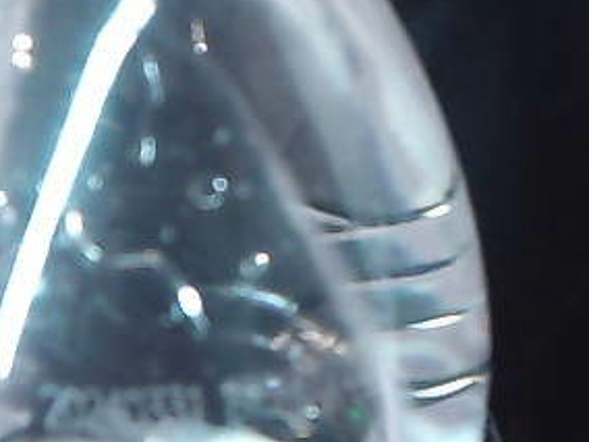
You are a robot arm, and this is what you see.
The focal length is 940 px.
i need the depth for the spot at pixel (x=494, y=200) 11.3 cm.
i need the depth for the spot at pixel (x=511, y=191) 11.1 cm.
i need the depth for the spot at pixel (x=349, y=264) 12.7 cm.
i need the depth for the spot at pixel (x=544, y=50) 10.0 cm.
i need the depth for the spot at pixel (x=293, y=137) 12.2 cm.
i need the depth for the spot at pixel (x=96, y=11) 12.3 cm.
